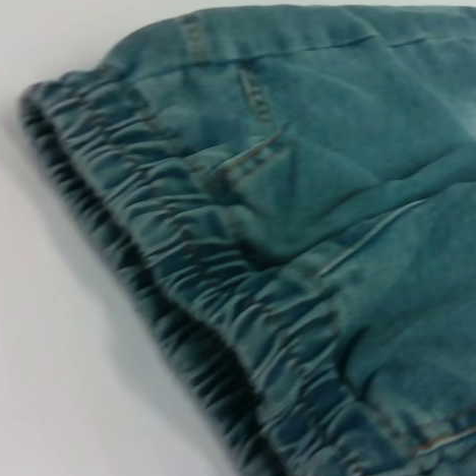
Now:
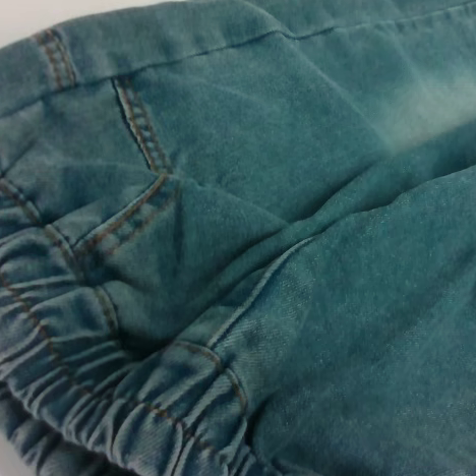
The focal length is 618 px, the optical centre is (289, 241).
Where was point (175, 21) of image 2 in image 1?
[287, 20]
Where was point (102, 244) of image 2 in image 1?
[230, 174]
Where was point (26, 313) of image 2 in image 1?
[171, 219]
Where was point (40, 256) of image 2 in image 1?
[181, 178]
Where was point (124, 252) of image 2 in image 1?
[247, 182]
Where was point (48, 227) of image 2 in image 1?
[187, 158]
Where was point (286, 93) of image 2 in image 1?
[381, 86]
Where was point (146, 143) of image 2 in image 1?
[262, 115]
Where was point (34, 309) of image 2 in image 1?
[177, 216]
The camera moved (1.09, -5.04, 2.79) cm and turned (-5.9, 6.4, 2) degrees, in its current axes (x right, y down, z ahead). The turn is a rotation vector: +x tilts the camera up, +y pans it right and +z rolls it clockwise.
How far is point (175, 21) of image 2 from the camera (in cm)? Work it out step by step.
Same point in image 1: (287, 20)
Lens distortion: small
With the camera's turn undone = (287, 20) rotated by (5.9, -6.4, -2) degrees = (207, -55)
Parallax in y = -55 − 21 = -76 px
Pixels from centre = -55 − 241 = -296 px
Depth = (focal length × move down − pixels from centre × move ahead) / parallax = (618 × (-5.04) − (-296) × 2.79) / (-76) = (-3114.72 − (-825.84)) / (-76) = -2288.88 / (-76) = 30.1 cm
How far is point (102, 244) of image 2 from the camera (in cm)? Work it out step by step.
Same point in image 1: (230, 174)
Lens distortion: small
With the camera's turn undone = (230, 174) rotated by (5.9, -6.4, -2) degrees = (154, 110)
Parallax in y = 110 − 244 = -134 px
Pixels from centre = 110 − 241 = -131 px
Depth = (focal length × move down − pixels from centre × move ahead) / parallax = (618 × (-5.04) − (-131) × 2.79) / (-134) = (-3114.72 − (-365.49)) / (-134) = -2749.23 / (-134) = 20.5 cm
